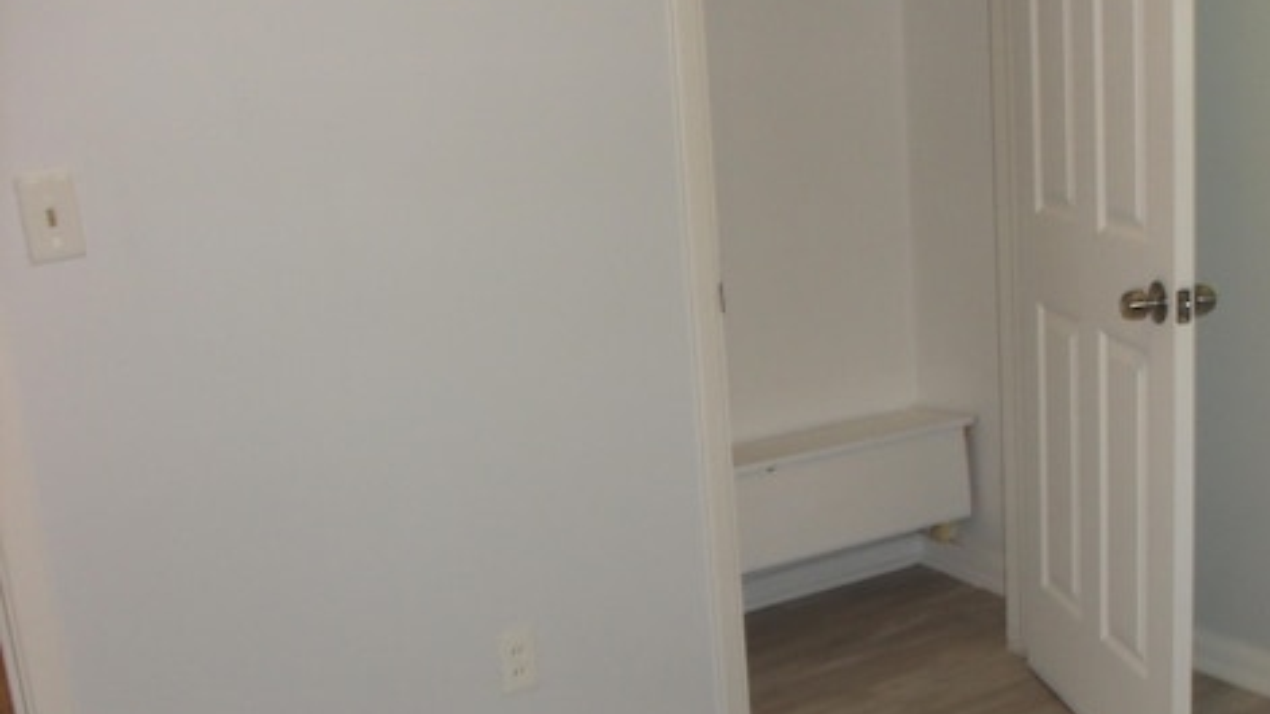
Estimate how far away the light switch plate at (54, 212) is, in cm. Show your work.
Opposite edges: (42, 172), (59, 262)
Actual size ≈ 13.4 cm
Size in the image = sqrt((59 - 42)^2 + (262 - 172)^2) = 92 px
Focal length ≈ 1720 px
Depth = focal length * actual size / size in the image = 1720 * 13.4 / 92 = 250.5 cm
